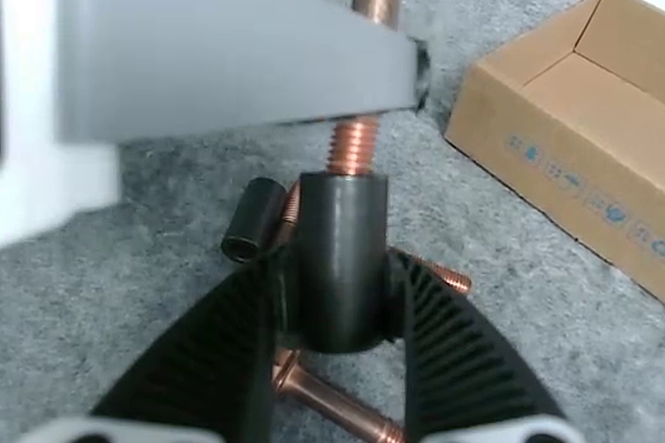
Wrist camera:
From the image, estimate how long the loose sleeve really is. Measure in centimetres.
3.8 cm
Could you figure out which of the loose sleeve and the spare bolt is farther away?
the loose sleeve
Could you tell me the width of the loose sleeve? Measure in centimetres.
1.9 cm
